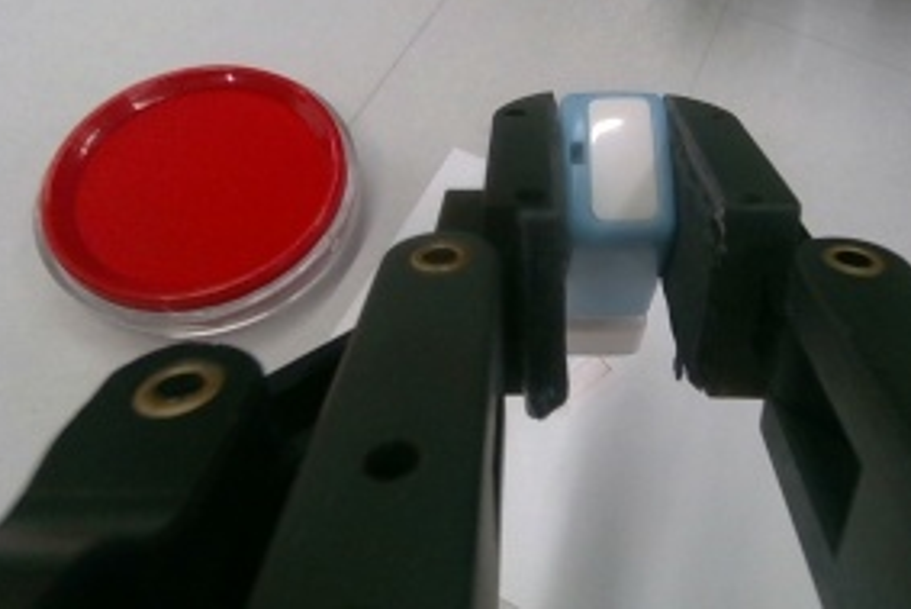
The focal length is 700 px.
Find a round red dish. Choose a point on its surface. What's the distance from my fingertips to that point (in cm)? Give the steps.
Where the fingertips would meet: pixel (591, 192), depth: about 10.8 cm
Round red dish: pixel (197, 198), depth: about 18.2 cm
Ahead = object depth - fingertip depth = 18.2 - 10.8 = 7.4 cm
Right of the fingertips: about -9.9 cm
Down from the fingertips: about -0.2 cm
Straight-line distance = sqrt(ahead^2 + right^2 + down^2) = sqrt(7.4^2 + (-9.9)^2 + (-0.2)^2) = 12.4 cm
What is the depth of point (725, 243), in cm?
8.3
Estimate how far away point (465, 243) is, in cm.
8.1
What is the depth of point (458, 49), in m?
0.23
